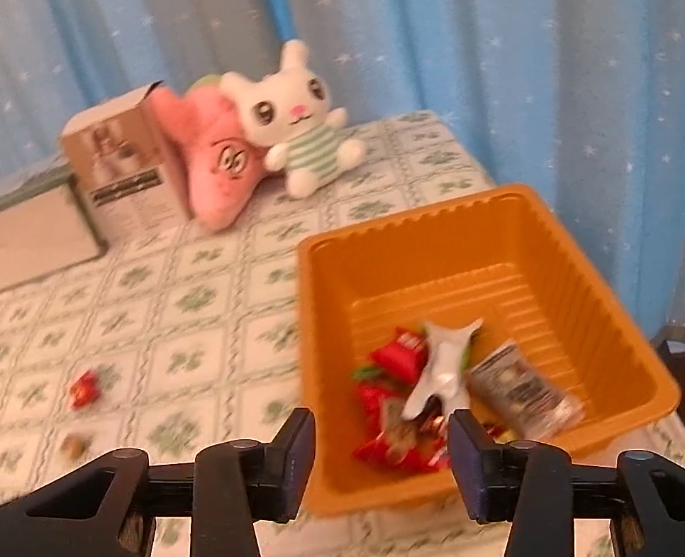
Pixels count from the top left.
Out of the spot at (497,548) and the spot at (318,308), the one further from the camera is the spot at (318,308).
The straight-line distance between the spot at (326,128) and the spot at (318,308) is 12.4 inches.
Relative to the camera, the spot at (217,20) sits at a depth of 28.9 inches.
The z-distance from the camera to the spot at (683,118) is 30.6 inches.
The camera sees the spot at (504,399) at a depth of 12.9 inches.
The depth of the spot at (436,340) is 14.8 inches.
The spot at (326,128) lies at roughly 25.3 inches from the camera.
